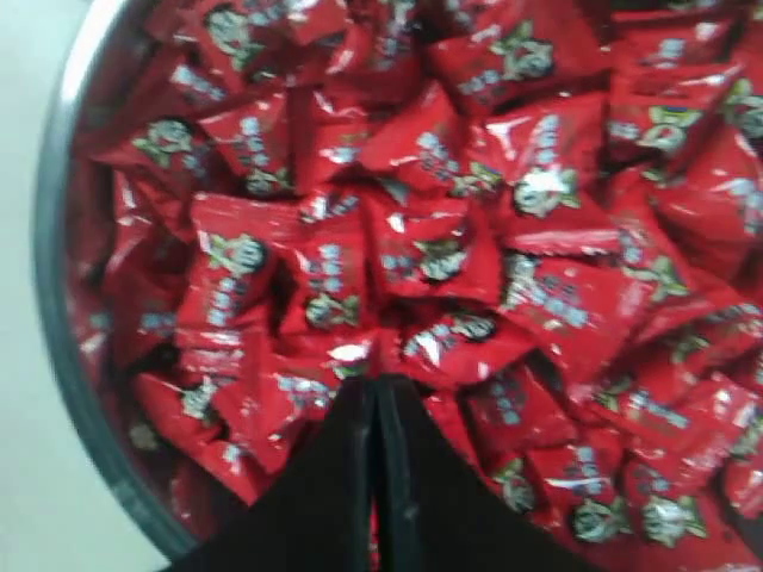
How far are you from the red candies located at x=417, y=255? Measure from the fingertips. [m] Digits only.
0.047
